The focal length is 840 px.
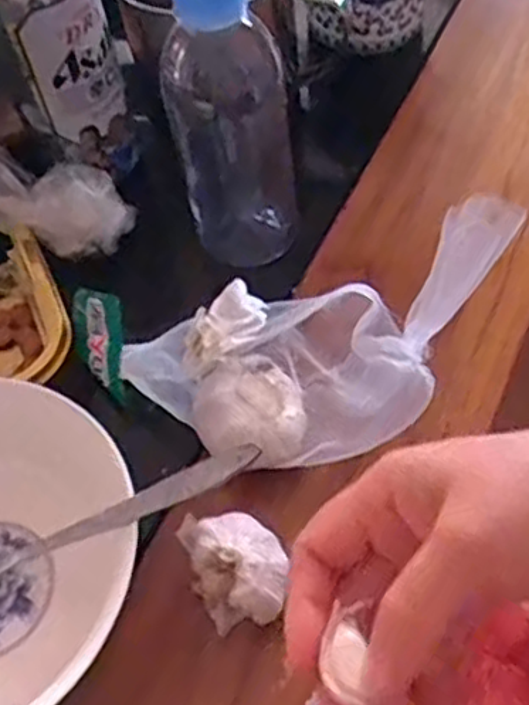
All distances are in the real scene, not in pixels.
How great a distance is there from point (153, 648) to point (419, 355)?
18.4 centimetres

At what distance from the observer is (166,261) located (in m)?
0.60

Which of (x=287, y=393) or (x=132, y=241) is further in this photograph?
(x=132, y=241)

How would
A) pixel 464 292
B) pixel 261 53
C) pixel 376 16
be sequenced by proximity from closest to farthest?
pixel 261 53
pixel 464 292
pixel 376 16

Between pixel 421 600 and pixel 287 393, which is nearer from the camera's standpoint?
pixel 421 600

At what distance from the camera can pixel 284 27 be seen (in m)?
0.52

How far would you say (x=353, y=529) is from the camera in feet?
0.99

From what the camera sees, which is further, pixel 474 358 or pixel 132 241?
pixel 132 241

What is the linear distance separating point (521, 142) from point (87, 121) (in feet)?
0.91

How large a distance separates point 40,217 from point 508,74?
1.113 feet

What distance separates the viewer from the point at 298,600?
29.9cm

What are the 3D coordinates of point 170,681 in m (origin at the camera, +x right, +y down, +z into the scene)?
(-0.040, 0.143, 0.383)

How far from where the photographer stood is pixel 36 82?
453mm

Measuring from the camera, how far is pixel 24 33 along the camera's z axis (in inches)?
16.80

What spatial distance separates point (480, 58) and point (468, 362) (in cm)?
26.0

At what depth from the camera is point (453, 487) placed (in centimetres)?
27.1

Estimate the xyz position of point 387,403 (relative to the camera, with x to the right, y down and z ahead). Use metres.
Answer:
(0.059, 0.023, 0.401)

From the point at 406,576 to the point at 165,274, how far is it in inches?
14.86

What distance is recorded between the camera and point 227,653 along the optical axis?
0.39 m

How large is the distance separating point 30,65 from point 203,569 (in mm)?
275

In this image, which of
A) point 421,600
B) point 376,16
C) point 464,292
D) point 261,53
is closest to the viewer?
point 421,600

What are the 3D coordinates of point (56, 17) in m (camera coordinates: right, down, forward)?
(-0.107, -0.173, 0.424)

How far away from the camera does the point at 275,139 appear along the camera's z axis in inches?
17.18
